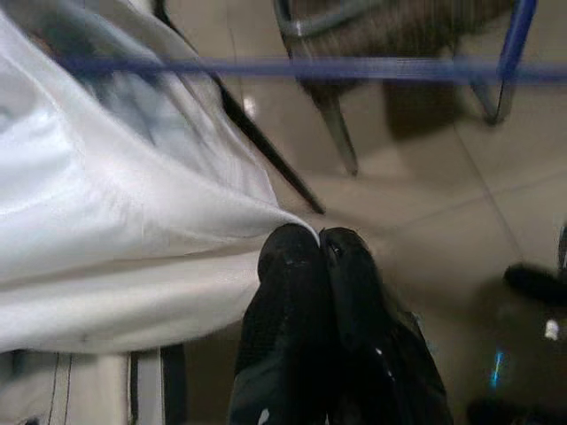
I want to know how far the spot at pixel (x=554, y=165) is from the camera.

82.3 cm from the camera.

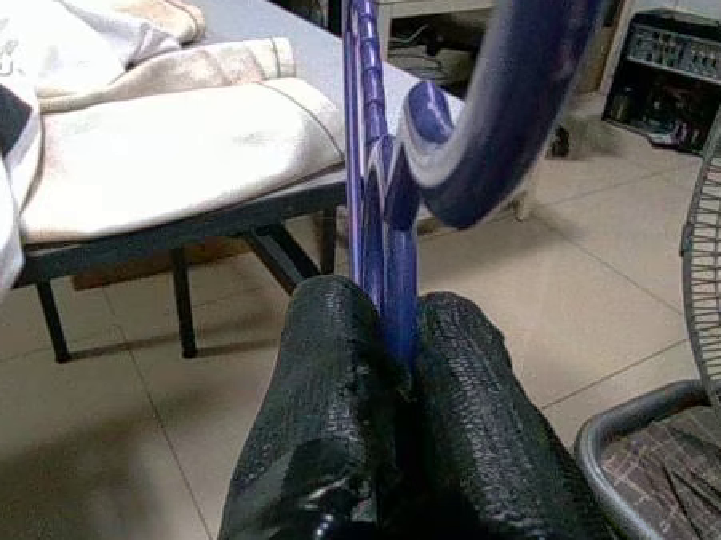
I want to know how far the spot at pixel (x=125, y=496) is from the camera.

95.9 cm from the camera.

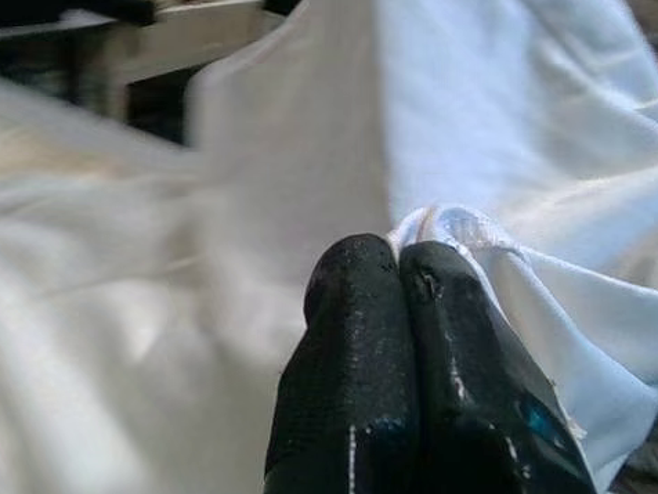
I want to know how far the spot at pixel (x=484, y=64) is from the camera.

15.5 cm from the camera.

